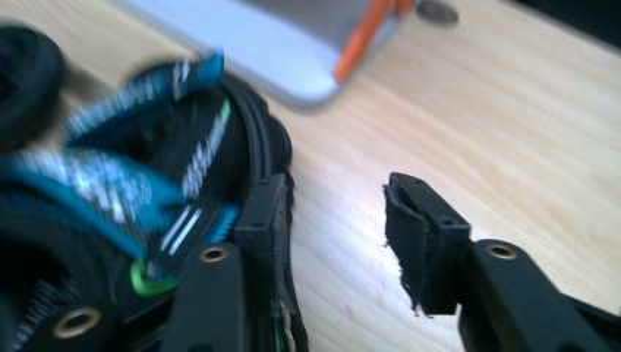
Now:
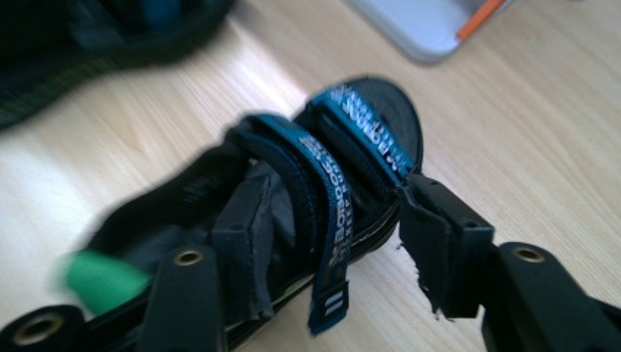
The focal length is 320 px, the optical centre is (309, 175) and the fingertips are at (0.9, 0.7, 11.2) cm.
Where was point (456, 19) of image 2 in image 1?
[328, 59]
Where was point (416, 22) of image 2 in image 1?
[286, 69]
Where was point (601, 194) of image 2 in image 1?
[522, 208]
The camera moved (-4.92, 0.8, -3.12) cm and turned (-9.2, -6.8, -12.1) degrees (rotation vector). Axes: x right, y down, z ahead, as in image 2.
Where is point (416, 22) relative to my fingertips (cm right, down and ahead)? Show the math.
Match in image 1: (286, 69)
Lens distortion: small
Corrected for the turn = (286, 69) rotated by (9.2, 6.8, 12.1) degrees = (354, 10)
Shift in x = 354 - 416 = -62 px
Pixels from centre = 354 - 309 = 45 px
Depth = (focal length * move right - pixels from centre * move ahead) / shift = (320 * (-4.92) - 45 * (-3.12)) / (-62) = (-1574.4 - (-140.4)) / (-62) = -1434 / (-62) = 23.1 cm
Right of the camera = (x - centre x) * depth / focal length = (416 - 309) * 23.1 / 320 = 7.7 cm
Down from the camera = (y - centre y) * depth / focal length = (22 - 175) * 23.1 / 320 = -11.0 cm
From the fingertips = (right, down, depth) - fingertips = (7.7, -11.0, 23.1) - (0.9, 0.7, 11.2) = (6.8, -11.7, 11.9) cm
Would the fingertips close on that exact spot? no
